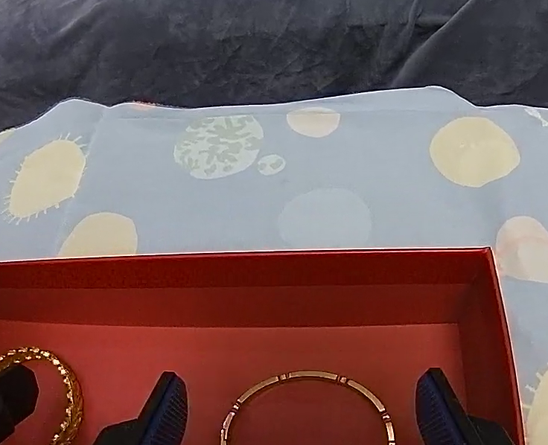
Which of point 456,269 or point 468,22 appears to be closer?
point 456,269

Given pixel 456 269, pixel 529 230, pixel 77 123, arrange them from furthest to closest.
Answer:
pixel 77 123 > pixel 529 230 > pixel 456 269

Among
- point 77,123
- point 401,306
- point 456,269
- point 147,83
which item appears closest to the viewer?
point 456,269

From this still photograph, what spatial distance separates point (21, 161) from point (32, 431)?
0.19m

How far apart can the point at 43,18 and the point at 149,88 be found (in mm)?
240

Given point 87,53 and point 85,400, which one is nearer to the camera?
point 85,400

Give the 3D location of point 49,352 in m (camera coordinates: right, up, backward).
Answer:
(-0.102, -0.056, -0.184)

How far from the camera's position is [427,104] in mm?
248

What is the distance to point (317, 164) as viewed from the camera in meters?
0.23

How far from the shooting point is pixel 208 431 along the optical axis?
0.16 metres

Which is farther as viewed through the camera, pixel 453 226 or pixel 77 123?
pixel 77 123

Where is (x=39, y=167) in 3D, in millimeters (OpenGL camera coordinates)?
(-155, 39, -277)

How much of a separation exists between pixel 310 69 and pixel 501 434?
0.64 meters

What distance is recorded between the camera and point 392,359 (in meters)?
0.16

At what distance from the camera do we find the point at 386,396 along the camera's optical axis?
154 mm

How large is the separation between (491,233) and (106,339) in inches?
6.92

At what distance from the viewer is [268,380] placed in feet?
0.54

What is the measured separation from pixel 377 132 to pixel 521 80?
0.52 metres

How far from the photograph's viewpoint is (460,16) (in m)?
0.56

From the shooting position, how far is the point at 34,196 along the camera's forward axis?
0.26 m

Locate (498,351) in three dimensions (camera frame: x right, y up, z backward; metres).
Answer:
(0.063, -0.036, -0.116)

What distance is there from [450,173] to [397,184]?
0.03 m

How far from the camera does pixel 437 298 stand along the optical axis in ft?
0.50
